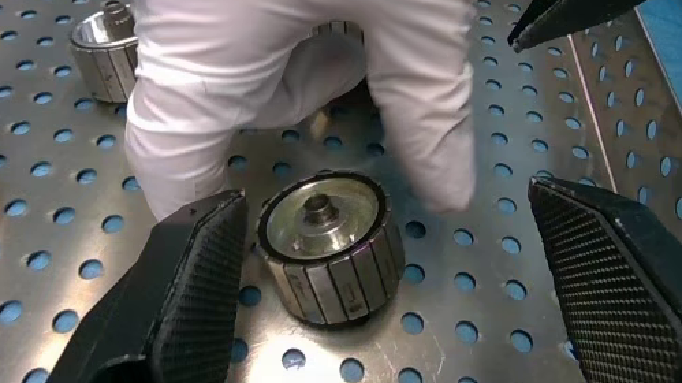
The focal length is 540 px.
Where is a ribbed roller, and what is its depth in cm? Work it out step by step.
Position in the image: (101, 38)
Edges: (103, 11), (103, 100)
Size in pixels = 100 - 11 = 89 px
True size ≈ 3.1 cm
Depth = focal length * true size / size in pixels = 540 * 3.1 / 89 = 18.8 cm
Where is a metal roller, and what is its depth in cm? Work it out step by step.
Position in the image: (330, 241)
Edges: (306, 179), (359, 318)
Size in pixels = sqrt((359 - 306)^2 + (318 - 179)^2) = 149 px
True size ≈ 3.8 cm
Depth = focal length * true size / size in pixels = 540 * 3.8 / 149 = 13.8 cm
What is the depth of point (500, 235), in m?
0.16
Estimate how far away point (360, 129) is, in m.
0.19
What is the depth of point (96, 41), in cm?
18.4
